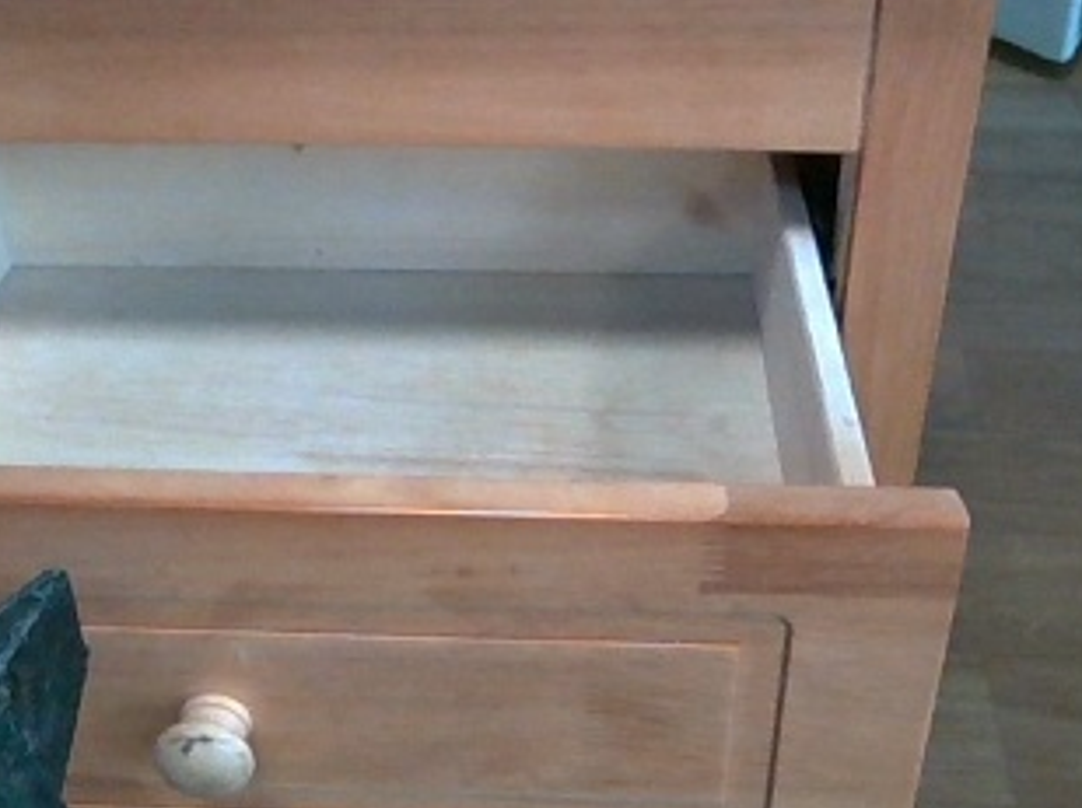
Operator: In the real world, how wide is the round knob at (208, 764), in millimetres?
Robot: 23mm.
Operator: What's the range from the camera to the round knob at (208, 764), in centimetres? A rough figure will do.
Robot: 34cm.
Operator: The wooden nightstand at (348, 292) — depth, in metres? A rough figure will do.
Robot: 0.60m.
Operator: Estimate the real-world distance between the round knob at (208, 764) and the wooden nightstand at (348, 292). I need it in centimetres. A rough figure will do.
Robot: 28cm.
